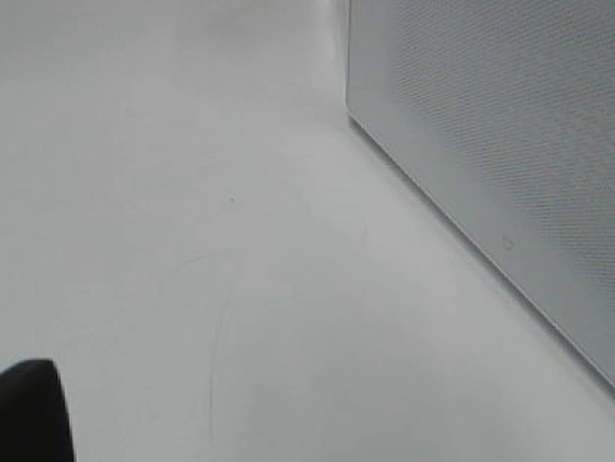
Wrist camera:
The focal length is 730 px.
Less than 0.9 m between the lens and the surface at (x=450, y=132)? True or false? true
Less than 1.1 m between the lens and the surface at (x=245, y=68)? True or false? true
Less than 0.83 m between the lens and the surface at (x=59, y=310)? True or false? true
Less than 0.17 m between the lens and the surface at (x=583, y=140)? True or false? false
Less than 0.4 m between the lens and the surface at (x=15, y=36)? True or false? false
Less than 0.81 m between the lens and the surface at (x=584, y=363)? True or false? true
